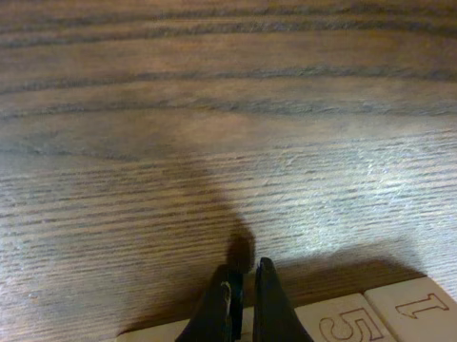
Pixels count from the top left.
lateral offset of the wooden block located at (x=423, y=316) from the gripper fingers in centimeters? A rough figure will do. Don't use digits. right by seven centimetres
